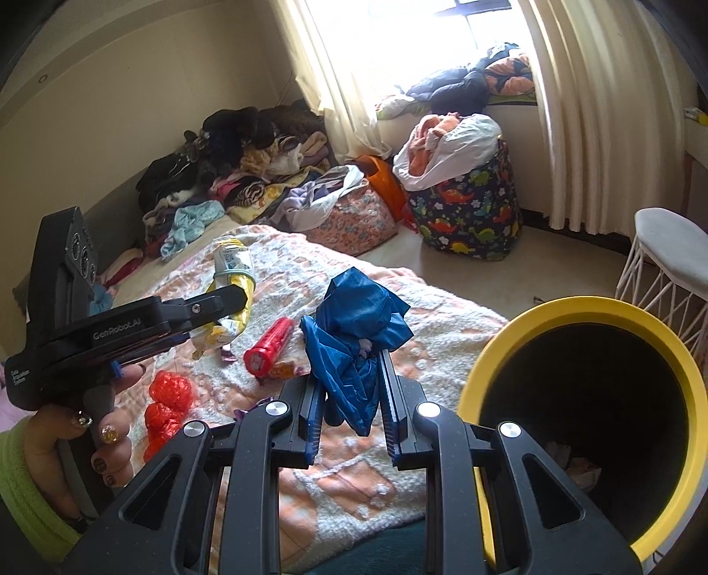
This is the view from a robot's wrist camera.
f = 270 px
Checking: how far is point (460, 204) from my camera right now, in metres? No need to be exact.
Approximately 0.98 m
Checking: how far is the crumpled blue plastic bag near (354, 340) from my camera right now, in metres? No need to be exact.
Approximately 0.11 m
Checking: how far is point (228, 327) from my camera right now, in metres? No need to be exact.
Approximately 0.15 m
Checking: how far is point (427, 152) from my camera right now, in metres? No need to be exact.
Approximately 0.96 m
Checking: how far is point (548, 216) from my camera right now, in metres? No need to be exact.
Approximately 1.03 m
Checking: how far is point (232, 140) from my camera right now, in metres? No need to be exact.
Approximately 1.43 m
